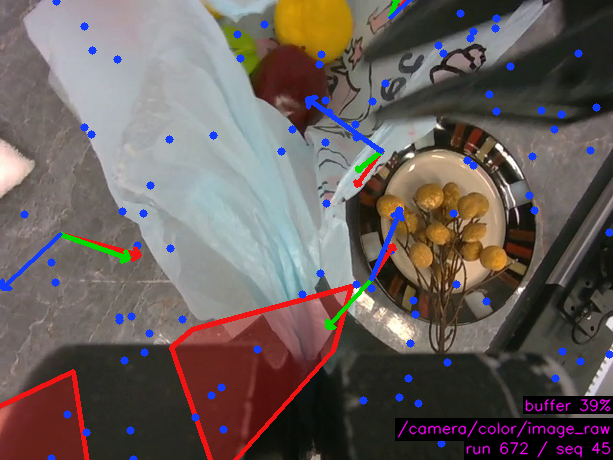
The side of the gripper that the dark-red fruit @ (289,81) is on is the left.
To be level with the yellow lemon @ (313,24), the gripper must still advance 0.281 metres.
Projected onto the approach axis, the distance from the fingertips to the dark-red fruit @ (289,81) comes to 0.220 metres.
